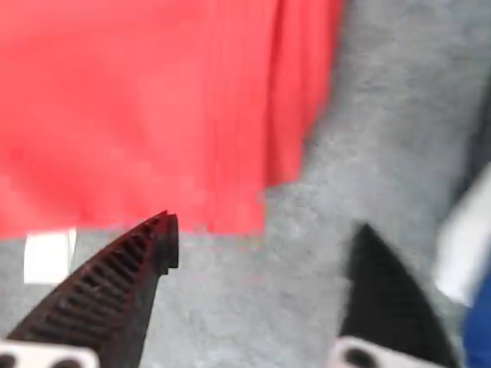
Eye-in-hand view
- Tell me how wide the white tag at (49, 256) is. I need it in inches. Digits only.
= 0.9
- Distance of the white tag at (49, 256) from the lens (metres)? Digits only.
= 0.182
